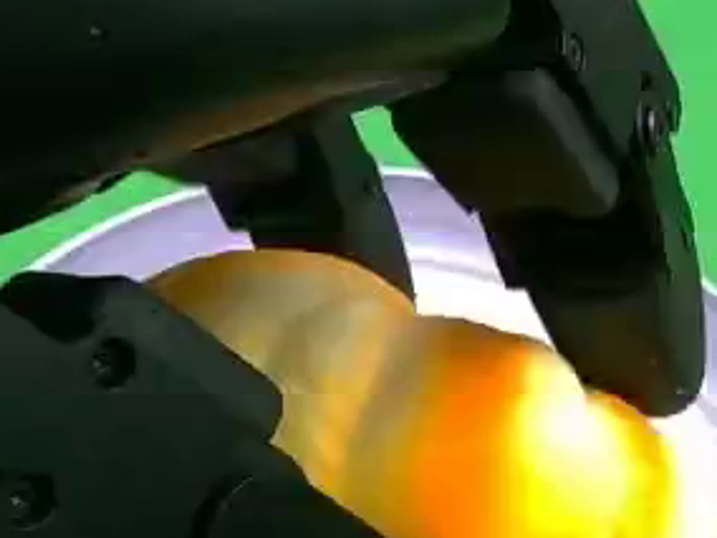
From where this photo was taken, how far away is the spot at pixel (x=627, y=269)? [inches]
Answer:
5.3 inches
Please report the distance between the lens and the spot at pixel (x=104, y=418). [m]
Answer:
0.089 meters
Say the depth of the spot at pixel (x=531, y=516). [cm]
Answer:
12.1 centimeters
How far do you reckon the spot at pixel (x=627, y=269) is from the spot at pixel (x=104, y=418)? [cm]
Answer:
7.5 centimeters
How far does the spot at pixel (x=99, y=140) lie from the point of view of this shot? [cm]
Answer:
6.8 centimeters
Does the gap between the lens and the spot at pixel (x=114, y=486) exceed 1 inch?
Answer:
yes
